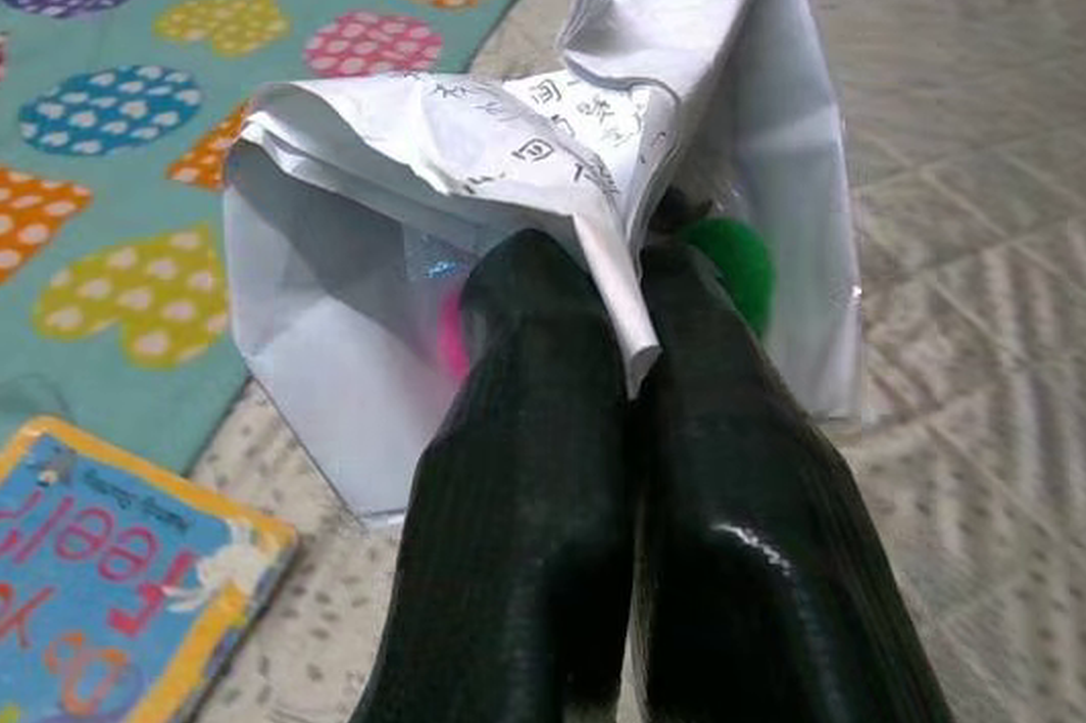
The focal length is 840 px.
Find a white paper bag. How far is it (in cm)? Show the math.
Location: (690, 82)
Opposite edges: (229, 275), (842, 148)
Span in pixels = sqrt((842 - 229)**2 + (275 - 148)**2) = 626 px
Physical span ~ 9.0 cm
Distance = focal length * physical span / span in pixels = 840 * 9.0 / 626 = 12.1 cm
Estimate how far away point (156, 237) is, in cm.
57.4
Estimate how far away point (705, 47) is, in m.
0.115
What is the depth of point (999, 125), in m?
0.746
